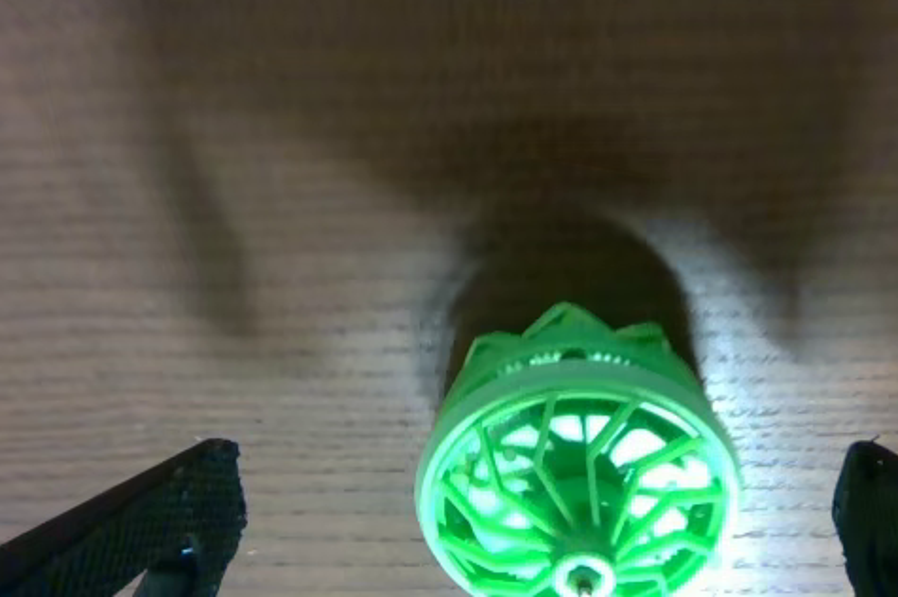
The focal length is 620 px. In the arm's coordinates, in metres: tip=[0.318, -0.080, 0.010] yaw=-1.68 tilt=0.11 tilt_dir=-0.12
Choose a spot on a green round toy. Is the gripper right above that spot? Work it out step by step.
Green round toy: at (577, 475)
Going straight down, the gripper lands at: (524, 475)
Gap right in the picture ≈ 0.009 m
Gap up in the picture ≈ 0.005 m
Picture right, in the arm's axes = (cos(yaw), sin(yaw)) = (cos(-1.68), sin(-1.68)) = (-0.109, -0.994)
Picture up, in the arm's axes = (-sin(yaw), cos(yaw)) = (0.994, -0.109)
Move = gap right * picture right + gap up * picture up = 0.009 * (-0.109, -0.994) + 0.005 * (0.994, -0.109) = (0.004, -0.009) m
Target = tip + move = (0.318, -0.080) + (0.004, -0.009) = (0.322, -0.089) m
Length of the move = sqrt(0.004^2 + (-0.009)^2) = 0.010 m
Lined up (within 0.02 m)? 0.010 < 0.02, so yes
